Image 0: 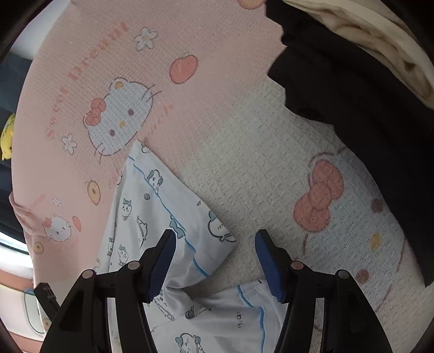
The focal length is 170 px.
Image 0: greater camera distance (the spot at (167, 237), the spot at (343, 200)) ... The spot at (167, 237).
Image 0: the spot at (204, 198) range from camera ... 5.2 inches.
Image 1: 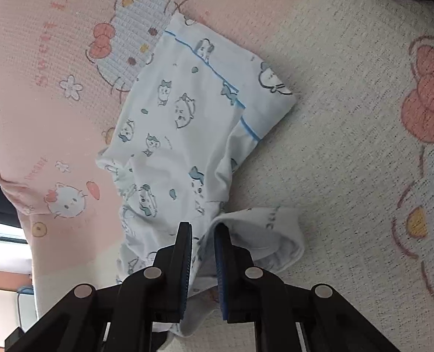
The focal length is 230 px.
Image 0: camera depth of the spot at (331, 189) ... 3.2 inches.
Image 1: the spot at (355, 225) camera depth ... 3.8 inches.
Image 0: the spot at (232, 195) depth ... 4.7 inches.
